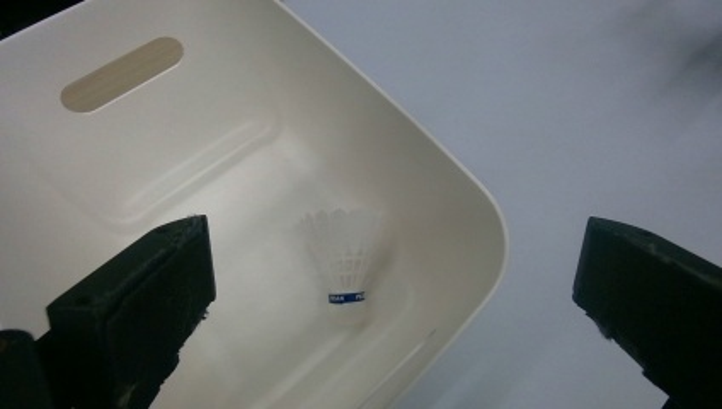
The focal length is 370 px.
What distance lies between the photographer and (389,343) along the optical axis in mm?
270

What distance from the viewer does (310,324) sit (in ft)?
0.902

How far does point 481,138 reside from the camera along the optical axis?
0.346 meters

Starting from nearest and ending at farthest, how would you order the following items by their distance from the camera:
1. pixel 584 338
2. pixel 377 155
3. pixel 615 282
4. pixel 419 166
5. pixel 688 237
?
pixel 615 282
pixel 419 166
pixel 377 155
pixel 584 338
pixel 688 237

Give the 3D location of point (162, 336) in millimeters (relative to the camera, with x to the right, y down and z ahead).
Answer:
(-37, 24, 68)

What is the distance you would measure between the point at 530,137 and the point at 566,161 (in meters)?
0.038

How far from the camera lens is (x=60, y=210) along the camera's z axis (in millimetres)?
259

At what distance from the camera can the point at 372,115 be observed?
0.196 m

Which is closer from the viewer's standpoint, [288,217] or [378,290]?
[378,290]

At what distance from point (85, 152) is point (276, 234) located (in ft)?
0.484

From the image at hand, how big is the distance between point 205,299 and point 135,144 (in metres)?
0.255

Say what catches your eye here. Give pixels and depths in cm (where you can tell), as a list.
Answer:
- bin (212, 128): 32.0 cm
- white shuttlecock (344, 256)

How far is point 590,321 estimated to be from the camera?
278 mm

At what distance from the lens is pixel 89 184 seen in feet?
0.898

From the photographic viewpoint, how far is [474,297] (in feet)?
0.499

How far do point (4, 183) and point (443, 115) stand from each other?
0.339 meters

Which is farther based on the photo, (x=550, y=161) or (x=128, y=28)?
(x=550, y=161)

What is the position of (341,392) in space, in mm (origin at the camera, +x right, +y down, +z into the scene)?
(-14, 132, 260)
